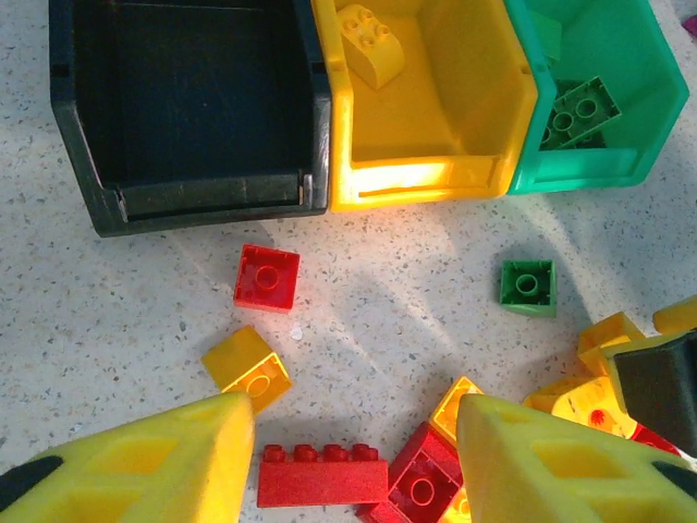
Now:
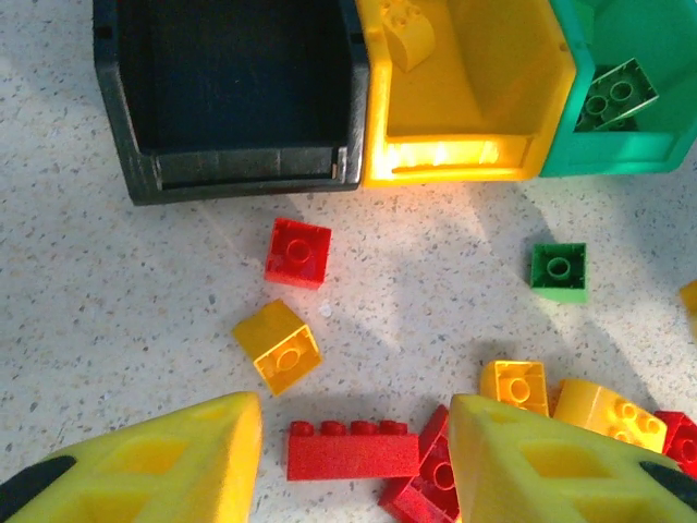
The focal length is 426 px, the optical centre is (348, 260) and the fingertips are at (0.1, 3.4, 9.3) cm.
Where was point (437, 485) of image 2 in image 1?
[414, 500]
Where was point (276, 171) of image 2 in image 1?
[242, 199]
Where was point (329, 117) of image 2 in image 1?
[296, 141]
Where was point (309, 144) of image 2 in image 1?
[275, 172]
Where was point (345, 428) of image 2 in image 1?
[317, 452]
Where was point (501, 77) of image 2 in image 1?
[469, 97]
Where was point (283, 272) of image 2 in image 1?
[253, 298]
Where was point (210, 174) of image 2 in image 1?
[176, 204]
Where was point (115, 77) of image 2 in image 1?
[73, 116]
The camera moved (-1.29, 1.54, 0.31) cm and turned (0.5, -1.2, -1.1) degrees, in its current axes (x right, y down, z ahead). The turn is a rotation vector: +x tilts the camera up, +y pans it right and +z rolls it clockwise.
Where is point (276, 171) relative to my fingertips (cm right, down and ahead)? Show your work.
In image 1: (242, 199)
Lens distortion: small
With the camera's turn undone = (242, 199) rotated by (-0.5, 1.2, 1.1) degrees = (253, 201)
Disparity in y = 201 - 171 = 30 px
Pixels from centre = 201 - 260 = -59 px
Depth = (focal length · move down - pixels from centre · move ahead) / disparity = (426 · 1.54 - (-59) · 0.31) / 30 = (656.04 - (-18.29)) / 30 = 674.33 / 30 = 22.5 cm
Right of the camera = (x - centre x) · depth / focal length = (276 - 348) · 22.5 / 426 = -3.8 cm
Down from the camera = (y - centre y) · depth / focal length = (171 - 260) · 22.5 / 426 = -4.7 cm
Offset = (right, down, depth) - fingertips = (-3.8, -4.7, 22.5) - (0.1, 3.4, 9.3) = (-3.9, -8.1, 13.2) cm
Would closing now pinch that exact spot? no
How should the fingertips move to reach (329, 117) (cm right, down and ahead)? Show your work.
In image 1: (296, 141)
Lens distortion: small
With the camera's turn undone = (296, 141) rotated by (-0.5, 1.2, 1.1) degrees = (307, 144)
Disparity in y = 144 - 117 = 27 px
Pixels from centre = 144 - 260 = -116 px
Depth = (focal length · move down - pixels from centre · move ahead) / disparity = (426 · 1.54 - (-116) · 0.31) / 27 = (656.04 - (-35.96)) / 27 = 692 / 27 = 25.6 cm
Right of the camera = (x - centre x) · depth / focal length = (329 - 348) · 25.6 / 426 = -1.1 cm
Down from the camera = (y - centre y) · depth / focal length = (117 - 260) · 25.6 / 426 = -8.6 cm
Offset = (right, down, depth) - fingertips = (-1.1, -8.6, 25.6) - (0.1, 3.4, 9.3) = (-1.2, -12.0, 16.3) cm
Would closing now pinch that exact spot? no
